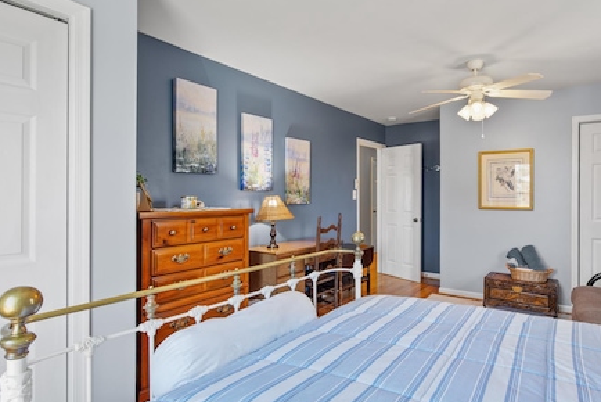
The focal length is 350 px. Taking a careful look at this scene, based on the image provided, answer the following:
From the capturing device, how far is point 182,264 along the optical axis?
232 cm

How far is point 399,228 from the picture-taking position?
517 cm

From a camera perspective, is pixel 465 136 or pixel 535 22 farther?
pixel 465 136

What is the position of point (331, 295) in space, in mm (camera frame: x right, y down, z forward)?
(350, 973, 3641)

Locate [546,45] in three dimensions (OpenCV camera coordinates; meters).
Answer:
(1.86, -1.18, 2.43)

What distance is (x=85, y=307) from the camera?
1.26 m

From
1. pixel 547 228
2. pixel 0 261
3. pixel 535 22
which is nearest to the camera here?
pixel 0 261

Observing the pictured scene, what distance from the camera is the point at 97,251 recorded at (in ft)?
5.91

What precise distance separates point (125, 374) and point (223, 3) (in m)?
2.11

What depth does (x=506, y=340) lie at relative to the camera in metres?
1.28

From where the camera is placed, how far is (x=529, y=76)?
2227 mm

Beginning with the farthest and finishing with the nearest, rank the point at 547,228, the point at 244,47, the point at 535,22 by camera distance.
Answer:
the point at 547,228, the point at 244,47, the point at 535,22

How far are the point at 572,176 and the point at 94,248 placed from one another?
4119mm

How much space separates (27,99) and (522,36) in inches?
114

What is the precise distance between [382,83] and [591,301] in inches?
102

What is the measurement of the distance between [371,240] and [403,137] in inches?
70.7

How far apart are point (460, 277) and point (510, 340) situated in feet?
10.1

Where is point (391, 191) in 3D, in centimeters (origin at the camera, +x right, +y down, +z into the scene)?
(142, -14, 526)

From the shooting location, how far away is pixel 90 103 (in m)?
1.77

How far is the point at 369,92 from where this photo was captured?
384 centimetres

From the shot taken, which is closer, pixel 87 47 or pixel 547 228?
pixel 87 47

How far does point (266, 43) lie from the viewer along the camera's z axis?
274 centimetres

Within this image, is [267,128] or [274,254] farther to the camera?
[267,128]
